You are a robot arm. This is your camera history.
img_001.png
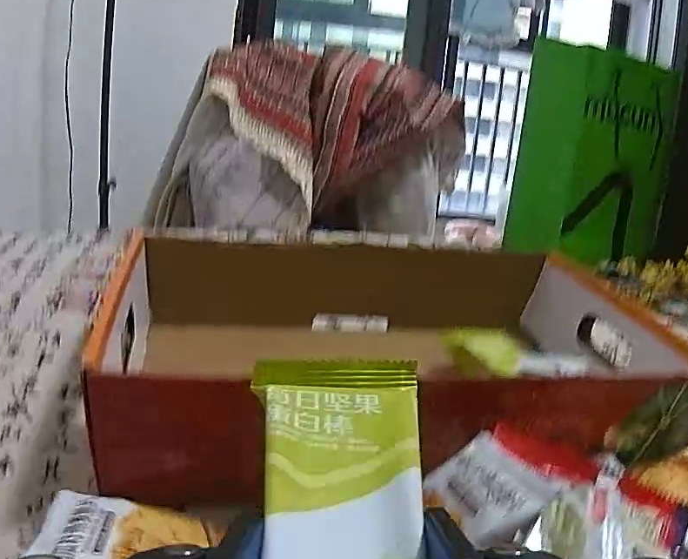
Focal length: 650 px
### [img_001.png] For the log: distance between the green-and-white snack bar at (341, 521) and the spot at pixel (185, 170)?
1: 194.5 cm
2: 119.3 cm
2

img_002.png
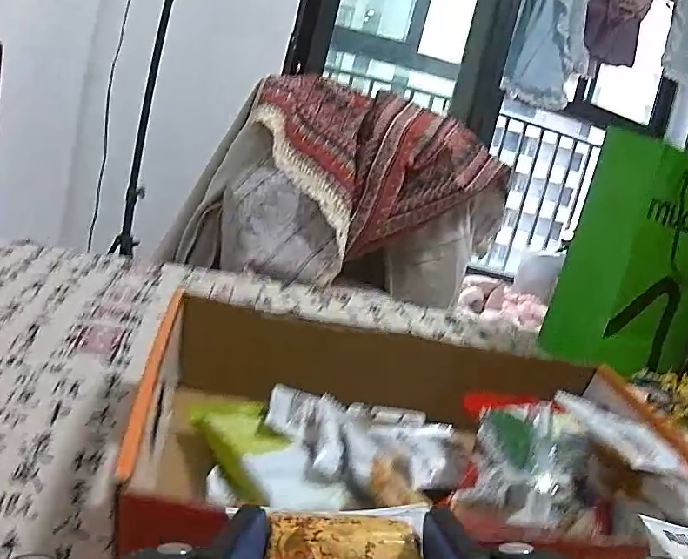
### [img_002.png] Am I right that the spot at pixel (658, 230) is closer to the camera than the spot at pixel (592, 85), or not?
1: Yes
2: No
1

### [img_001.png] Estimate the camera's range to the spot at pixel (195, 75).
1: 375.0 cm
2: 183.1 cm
2

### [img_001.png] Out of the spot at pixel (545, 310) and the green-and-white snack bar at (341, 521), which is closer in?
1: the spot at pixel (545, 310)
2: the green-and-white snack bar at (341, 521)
2

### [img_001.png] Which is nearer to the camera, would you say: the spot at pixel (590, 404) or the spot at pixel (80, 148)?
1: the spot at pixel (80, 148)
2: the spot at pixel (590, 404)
2

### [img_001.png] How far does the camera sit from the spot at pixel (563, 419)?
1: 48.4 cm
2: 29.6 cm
2

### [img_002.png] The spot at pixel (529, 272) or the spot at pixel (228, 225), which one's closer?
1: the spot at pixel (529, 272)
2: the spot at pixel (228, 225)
2

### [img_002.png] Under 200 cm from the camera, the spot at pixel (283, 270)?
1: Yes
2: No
1

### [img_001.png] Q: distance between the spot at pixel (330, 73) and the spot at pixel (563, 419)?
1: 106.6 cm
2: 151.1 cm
1

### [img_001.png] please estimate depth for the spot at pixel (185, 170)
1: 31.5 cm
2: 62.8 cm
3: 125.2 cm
3

